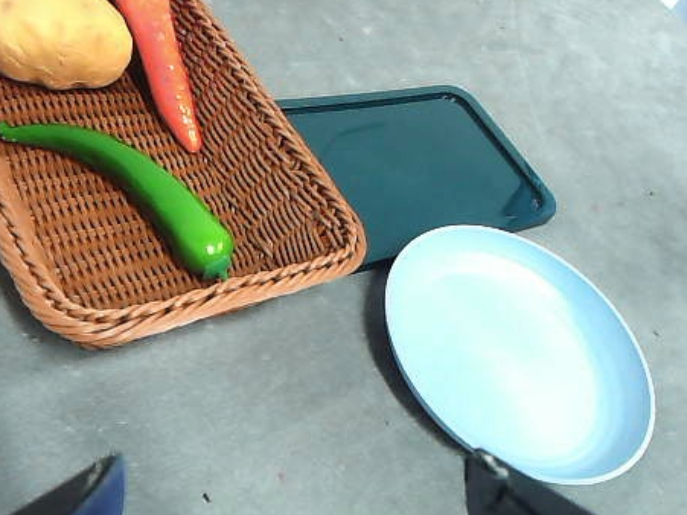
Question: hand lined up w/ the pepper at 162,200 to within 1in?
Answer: Nope

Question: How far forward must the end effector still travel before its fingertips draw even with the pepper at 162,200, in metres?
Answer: 0.279

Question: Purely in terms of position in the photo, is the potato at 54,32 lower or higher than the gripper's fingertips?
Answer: Higher

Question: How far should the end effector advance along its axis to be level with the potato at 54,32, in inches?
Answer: 13.1

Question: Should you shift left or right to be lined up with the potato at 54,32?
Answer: left

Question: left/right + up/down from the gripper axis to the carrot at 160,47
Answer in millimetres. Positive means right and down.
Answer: (-88, -88)

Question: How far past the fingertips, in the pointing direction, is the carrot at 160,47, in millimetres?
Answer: 367

